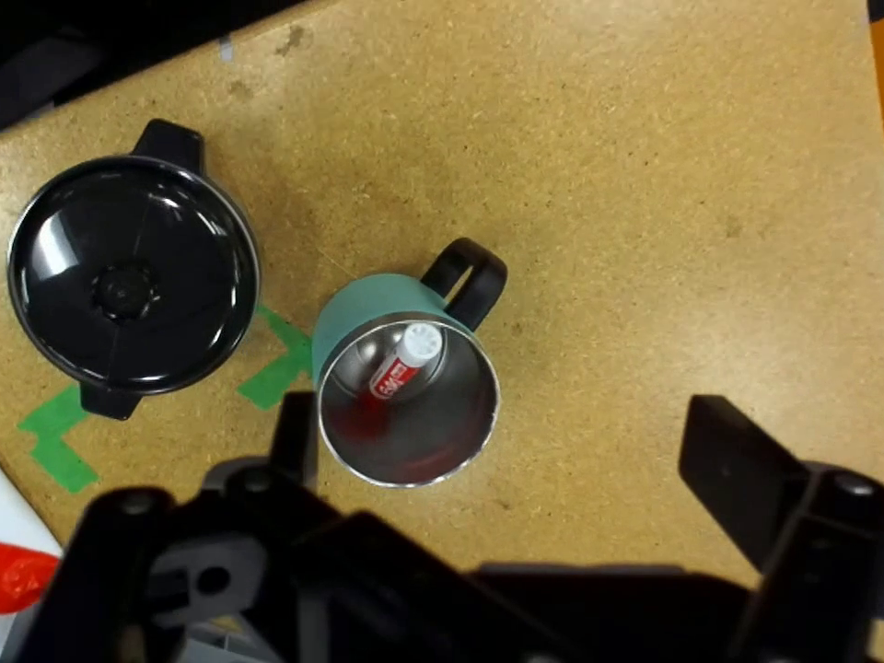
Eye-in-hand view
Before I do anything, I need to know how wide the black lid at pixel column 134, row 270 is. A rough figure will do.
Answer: approximately 12 cm
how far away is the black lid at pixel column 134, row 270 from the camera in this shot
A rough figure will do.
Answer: approximately 32 cm
